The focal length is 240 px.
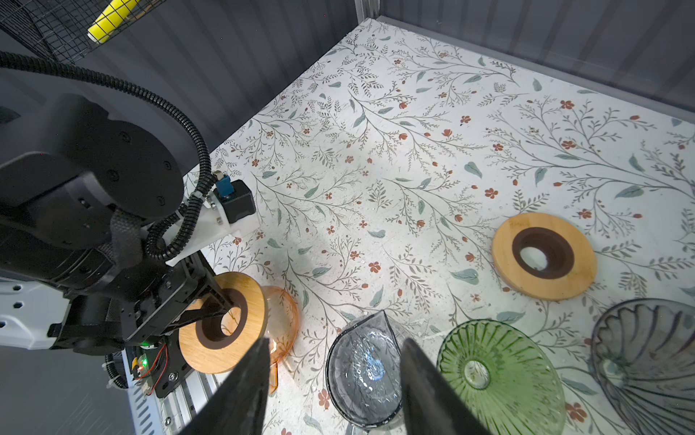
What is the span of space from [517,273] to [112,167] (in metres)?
0.380

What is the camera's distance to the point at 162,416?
1.141ft

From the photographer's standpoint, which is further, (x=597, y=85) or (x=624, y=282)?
(x=597, y=85)

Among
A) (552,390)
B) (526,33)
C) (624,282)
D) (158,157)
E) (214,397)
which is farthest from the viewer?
(526,33)

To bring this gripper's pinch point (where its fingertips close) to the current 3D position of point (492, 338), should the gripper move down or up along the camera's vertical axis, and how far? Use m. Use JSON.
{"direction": "down", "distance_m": 0.065}

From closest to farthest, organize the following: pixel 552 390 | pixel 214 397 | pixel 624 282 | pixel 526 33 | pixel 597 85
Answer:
pixel 214 397 < pixel 552 390 < pixel 624 282 < pixel 597 85 < pixel 526 33

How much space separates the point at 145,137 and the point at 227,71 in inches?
18.70

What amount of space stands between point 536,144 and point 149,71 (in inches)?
26.98

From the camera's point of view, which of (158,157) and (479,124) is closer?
(158,157)

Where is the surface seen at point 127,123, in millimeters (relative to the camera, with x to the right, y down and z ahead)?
(-125, -50, 148)

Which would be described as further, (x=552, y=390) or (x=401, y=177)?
(x=401, y=177)

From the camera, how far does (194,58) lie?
49.4 cm

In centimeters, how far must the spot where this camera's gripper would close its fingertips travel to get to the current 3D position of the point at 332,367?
17.3

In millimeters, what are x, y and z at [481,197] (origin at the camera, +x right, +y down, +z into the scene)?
(218, -20, 362)

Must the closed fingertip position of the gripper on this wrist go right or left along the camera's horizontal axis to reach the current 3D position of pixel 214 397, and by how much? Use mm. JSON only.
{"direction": "left", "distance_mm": 31}

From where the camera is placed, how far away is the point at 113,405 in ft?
1.231

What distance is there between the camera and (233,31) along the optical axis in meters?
0.511

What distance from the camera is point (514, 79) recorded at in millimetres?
435

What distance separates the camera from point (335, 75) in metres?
0.576

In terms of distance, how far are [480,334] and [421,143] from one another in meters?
0.298

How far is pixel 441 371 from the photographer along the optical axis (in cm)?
22.6

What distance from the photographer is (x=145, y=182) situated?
0.147 meters

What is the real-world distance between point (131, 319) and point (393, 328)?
269mm

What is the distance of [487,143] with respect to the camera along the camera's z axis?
396 mm

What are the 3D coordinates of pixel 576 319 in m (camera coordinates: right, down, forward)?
(0.273, 0.114, 0.274)

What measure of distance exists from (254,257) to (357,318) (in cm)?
20.1

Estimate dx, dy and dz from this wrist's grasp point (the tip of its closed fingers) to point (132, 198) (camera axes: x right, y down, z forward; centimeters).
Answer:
(-11.3, -5.7, 4.2)
